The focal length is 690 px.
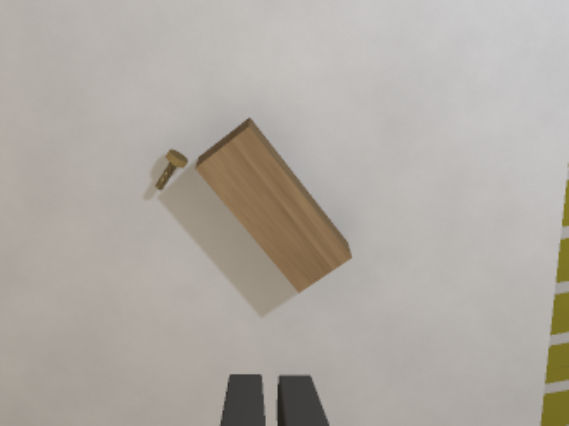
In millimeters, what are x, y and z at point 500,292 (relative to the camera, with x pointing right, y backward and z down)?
(126, -416, 47)

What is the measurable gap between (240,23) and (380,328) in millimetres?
197

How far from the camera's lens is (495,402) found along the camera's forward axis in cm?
44.3

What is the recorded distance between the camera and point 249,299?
1.356 ft

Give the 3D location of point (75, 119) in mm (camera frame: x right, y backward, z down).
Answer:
(-115, -372, -51)

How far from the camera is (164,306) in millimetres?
413

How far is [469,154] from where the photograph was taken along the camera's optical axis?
387 millimetres

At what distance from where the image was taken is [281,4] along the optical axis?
0.356m

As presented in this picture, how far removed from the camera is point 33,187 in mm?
385

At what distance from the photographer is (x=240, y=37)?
14.21 inches

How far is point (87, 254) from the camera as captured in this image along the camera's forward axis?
40.0 centimetres
